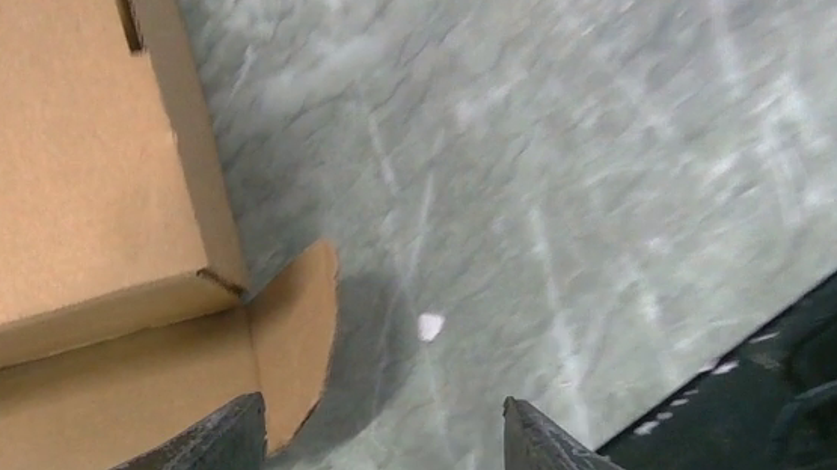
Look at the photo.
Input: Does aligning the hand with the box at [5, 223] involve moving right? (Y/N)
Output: N.
